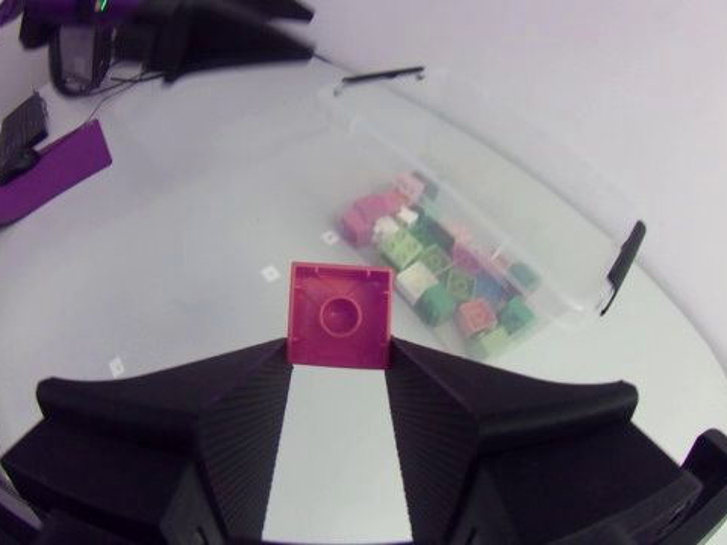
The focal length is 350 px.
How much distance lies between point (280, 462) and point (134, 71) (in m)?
1.051

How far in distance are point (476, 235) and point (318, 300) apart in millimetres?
125

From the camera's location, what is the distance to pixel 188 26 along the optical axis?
0.117 m

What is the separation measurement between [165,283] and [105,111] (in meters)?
0.580

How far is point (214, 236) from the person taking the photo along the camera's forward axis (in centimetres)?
38.6

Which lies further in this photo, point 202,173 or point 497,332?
point 202,173

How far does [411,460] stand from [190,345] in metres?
0.292

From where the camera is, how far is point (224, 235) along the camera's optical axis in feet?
1.278

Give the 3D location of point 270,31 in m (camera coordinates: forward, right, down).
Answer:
(0.141, -0.047, -0.125)

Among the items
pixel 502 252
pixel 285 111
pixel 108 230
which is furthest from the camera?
pixel 285 111

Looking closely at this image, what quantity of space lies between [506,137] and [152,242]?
43.2 centimetres

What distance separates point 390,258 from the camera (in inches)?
13.30

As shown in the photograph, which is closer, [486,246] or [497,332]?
[486,246]

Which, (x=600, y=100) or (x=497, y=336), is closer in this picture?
(x=497, y=336)

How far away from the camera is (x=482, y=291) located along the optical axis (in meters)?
0.241

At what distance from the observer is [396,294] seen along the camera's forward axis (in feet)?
1.208

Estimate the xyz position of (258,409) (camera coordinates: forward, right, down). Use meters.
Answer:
(0.069, -0.023, 0.030)

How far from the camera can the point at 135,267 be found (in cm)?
34.5

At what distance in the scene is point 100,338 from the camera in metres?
0.287

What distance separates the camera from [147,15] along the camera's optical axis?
107mm

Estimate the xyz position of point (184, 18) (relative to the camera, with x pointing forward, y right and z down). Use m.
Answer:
(0.113, -0.083, -0.119)

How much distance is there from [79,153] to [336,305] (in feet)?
2.228

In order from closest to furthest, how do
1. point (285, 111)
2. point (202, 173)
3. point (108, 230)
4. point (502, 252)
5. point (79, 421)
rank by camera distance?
point (79, 421) < point (502, 252) < point (108, 230) < point (202, 173) < point (285, 111)
